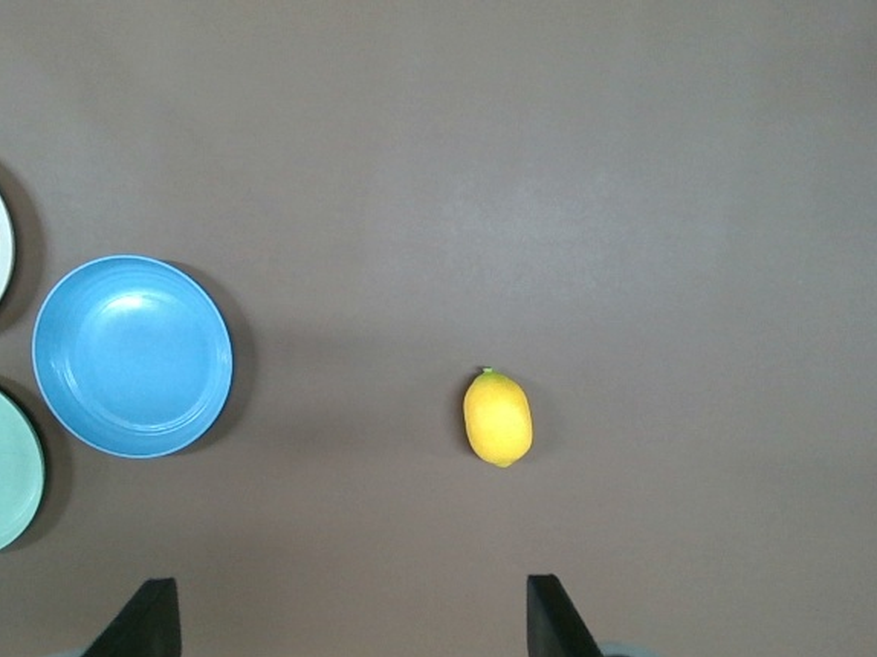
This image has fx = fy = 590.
Input: With 12 o'clock as straight ahead, which is closer to the direction of the blue plate @ (133, 355) for a viewer in front of the camera looking back at it: 9 o'clock or 3 o'clock? Return JSON.
Output: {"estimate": "3 o'clock"}
Input: Does dragging the blue plate @ (133, 355) leftward take it away from the middle of the image? Return JSON.
Output: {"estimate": "yes"}
